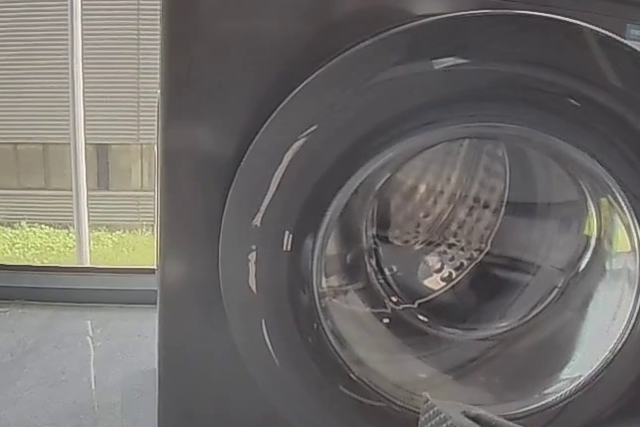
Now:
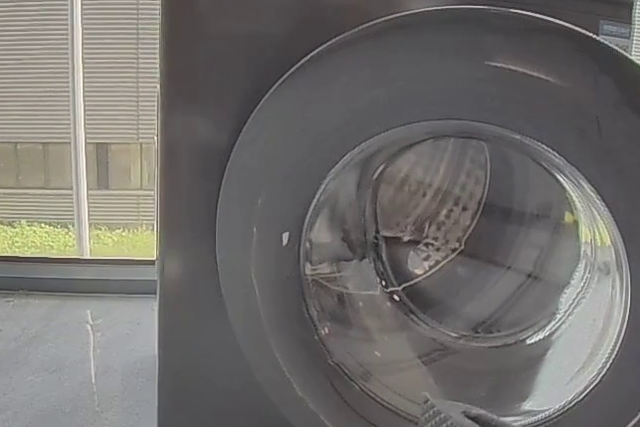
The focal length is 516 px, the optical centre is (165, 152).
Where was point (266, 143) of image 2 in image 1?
[275, 153]
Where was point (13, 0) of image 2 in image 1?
[11, 2]
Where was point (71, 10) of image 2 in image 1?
[70, 13]
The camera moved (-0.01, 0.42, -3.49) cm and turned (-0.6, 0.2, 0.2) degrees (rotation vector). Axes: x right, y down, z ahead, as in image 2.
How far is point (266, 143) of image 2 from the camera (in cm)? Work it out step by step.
Match in image 1: (275, 153)
Lens distortion: small
Without the rotation = (275, 153) rotated by (0.6, -0.2, -0.2) degrees = (273, 147)
Shift in x = 273 - 266 = 7 px, too small to triangulate
Depth ≈ 49.4 cm
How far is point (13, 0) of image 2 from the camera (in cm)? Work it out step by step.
Match in image 1: (11, 2)
Lens distortion: too large to triangulate
Depth ≈ 113.2 cm
